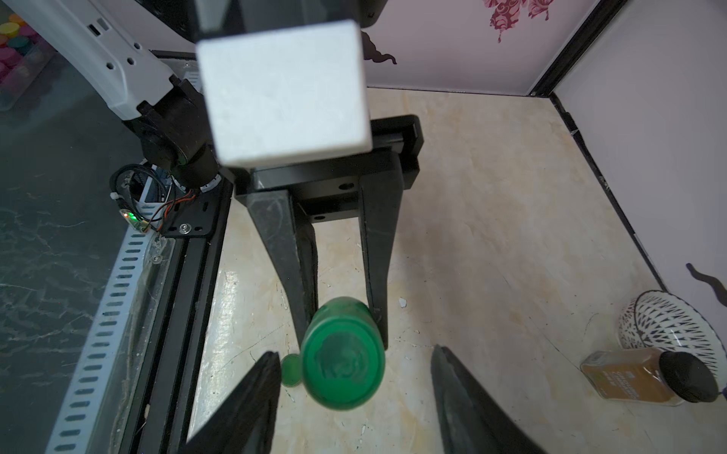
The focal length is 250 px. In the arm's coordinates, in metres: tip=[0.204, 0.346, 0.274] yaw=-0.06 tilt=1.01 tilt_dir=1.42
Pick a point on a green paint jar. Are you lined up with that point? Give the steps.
Green paint jar: at (342, 352)
Where the gripper would land if lowered vertically: (356, 363)
Offset right in the image ≈ -0.005 m
Offset up in the image ≈ 0.004 m
Image right, in the arm's axes = (cos(yaw), sin(yaw)) = (cos(-0.06), sin(-0.06)) = (0.998, -0.060)
Image up, in the arm's axes = (-sin(yaw), cos(yaw)) = (0.060, 0.998)
Move = offset right · image right + offset up · image up = -0.005 · (0.998, -0.060) + 0.004 · (0.060, 0.998) = (-0.005, 0.004) m
Goal = tip + move = (0.204, 0.346) + (-0.005, 0.004) = (0.199, 0.350) m
Length of the move = √((-0.005)² + 0.004²) = 0.006 m
Lined up (within 0.02 m)? 0.006 < 0.02, so yes
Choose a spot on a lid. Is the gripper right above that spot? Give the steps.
Lid: at (289, 371)
Where the gripper would land if lowered vertically: (356, 363)
Offset right in the image ≈ -0.044 m
Offset up in the image ≈ 0.003 m
Image right, in the arm's axes = (cos(yaw), sin(yaw)) = (cos(-0.06), sin(-0.06)) = (0.998, -0.060)
Image up, in the arm's axes = (-sin(yaw), cos(yaw)) = (0.060, 0.998)
Move = offset right · image right + offset up · image up = -0.044 · (0.998, -0.060) + 0.003 · (0.060, 0.998) = (-0.044, 0.006) m
Goal = tip + move = (0.204, 0.346) + (-0.044, 0.006) = (0.160, 0.352) m
Length of the move = √((-0.044)² + 0.006²) = 0.044 m
Lined up (within 0.02 m)? 0.044 ≥ 0.02, so no
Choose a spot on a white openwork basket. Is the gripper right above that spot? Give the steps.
White openwork basket: at (655, 311)
Where the gripper would land if lowered vertically: (356, 363)
Offset right in the image ≈ 0.401 m
Offset up in the image ≈ 0.068 m
Image right, in the arm's axes = (cos(yaw), sin(yaw)) = (cos(-0.06), sin(-0.06)) = (0.998, -0.060)
Image up, in the arm's axes = (-sin(yaw), cos(yaw)) = (0.060, 0.998)
Move = offset right · image right + offset up · image up = 0.401 · (0.998, -0.060) + 0.068 · (0.060, 0.998) = (0.404, 0.044) m
Goal = tip + move = (0.204, 0.346) + (0.404, 0.044) = (0.608, 0.390) m
Length of the move = √(0.404² + 0.044²) = 0.406 m
Lined up (within 0.02 m)? 0.406 ≥ 0.02, so no
